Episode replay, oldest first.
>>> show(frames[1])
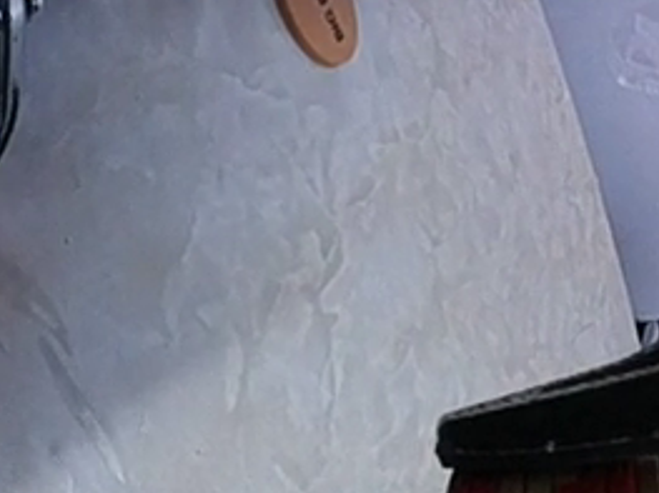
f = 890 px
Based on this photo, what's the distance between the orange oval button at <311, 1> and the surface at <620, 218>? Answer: roughly 45.2 cm
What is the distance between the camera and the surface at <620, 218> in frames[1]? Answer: Close to 67.2 cm.
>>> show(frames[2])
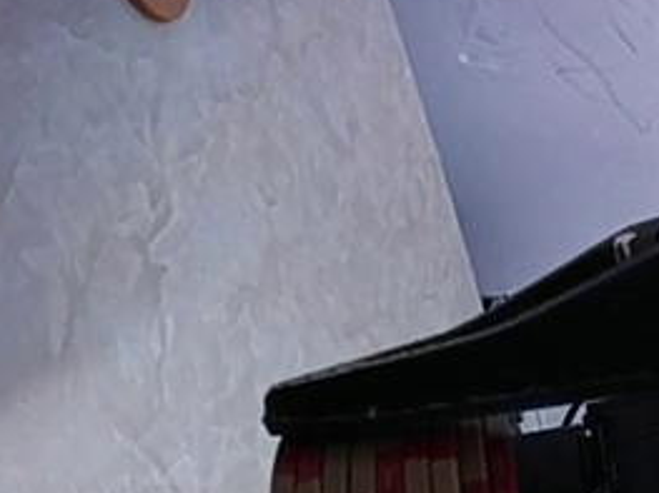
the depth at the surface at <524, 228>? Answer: Roughly 69.4 cm.
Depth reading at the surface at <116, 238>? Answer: The surface at <116, 238> sits about 24.1 cm away.
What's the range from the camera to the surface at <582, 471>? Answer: I'd say 49.4 cm.
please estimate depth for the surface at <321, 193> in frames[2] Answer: Roughly 39.4 cm from the viewpoint.
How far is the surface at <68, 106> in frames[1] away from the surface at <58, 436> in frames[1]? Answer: Straight line: 7.3 cm.
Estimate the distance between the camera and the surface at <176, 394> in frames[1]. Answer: I'd estimate 20.2 cm.
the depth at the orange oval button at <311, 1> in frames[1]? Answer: That's 29.1 cm.
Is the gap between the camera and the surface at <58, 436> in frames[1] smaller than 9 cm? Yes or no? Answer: no
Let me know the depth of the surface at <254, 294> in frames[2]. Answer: 31.1 cm.
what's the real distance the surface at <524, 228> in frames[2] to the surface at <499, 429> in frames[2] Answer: They're about 59.7 cm apart.
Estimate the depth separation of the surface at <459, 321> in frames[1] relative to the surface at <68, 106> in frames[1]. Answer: 15.7 cm.
